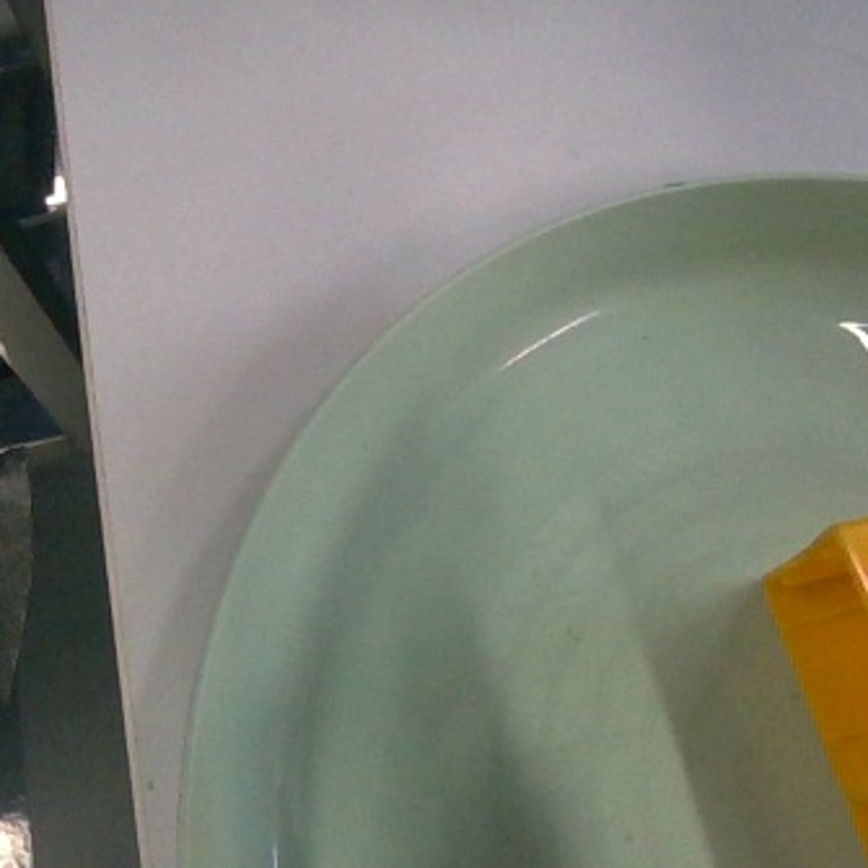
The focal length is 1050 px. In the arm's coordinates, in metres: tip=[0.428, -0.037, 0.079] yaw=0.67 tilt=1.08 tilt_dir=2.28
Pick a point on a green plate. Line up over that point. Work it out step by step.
Green plate: at (540, 542)
Spot straight below the gripper: (450, 697)
Error right in the picture ~ 0.015 m
Error up in the picture ~ 0.022 m
Picture right, in the arm's axes = (cos(yaw), sin(yaw)) = (cos(0.67), sin(0.67)) = (0.784, 0.621)
Picture up, in the arm's axes = (-sin(yaw), cos(yaw)) = (-0.621, 0.784)
Move = error right * picture right + error up * picture up = 0.015 * (0.784, 0.621) + 0.022 * (-0.621, 0.784) = (-0.002, 0.027) m
Goal = tip + move = (0.428, -0.037) + (-0.002, 0.027) = (0.426, -0.010) m
Distance to move = sqrt((-0.002)**2 + 0.027**2) = 0.027 m
Lined up before moving (within 0.02 m)? 0.027 >= 0.02, so no
